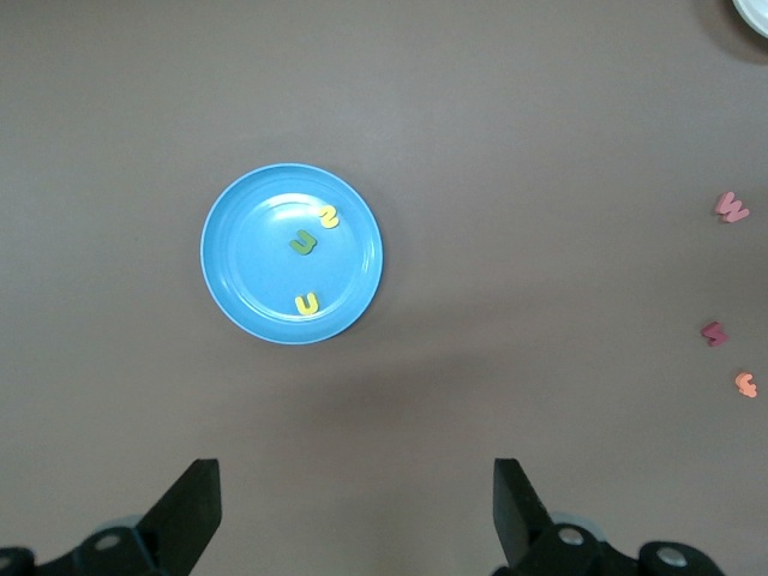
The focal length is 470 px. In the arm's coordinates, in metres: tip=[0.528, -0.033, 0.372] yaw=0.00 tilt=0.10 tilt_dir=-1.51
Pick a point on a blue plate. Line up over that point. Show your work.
Blue plate: at (292, 252)
Going straight down, the gripper lands at: (376, 289)
Gap right in the image: about -0.093 m
Gap up in the image: about 0.040 m
Image right, in the arm's axes = (cos(yaw), sin(yaw)) = (cos(0.00), sin(0.00)) = (1.000, 0.000)
Image up, in the arm's axes = (-sin(yaw), cos(yaw)) = (0.000, 1.000)
Move = gap right * image right + gap up * image up = -0.093 * (1.000, 0.000) + 0.040 * (0.000, 1.000) = (-0.093, 0.040) m
New position = tip + move = (0.528, -0.033) + (-0.093, 0.040) = (0.435, 0.007) m
Length of the move = sqrt((-0.093)^2 + 0.040^2) = 0.101 m
Lined up before the move (within 0.02 m)? 0.101 >= 0.02, so no
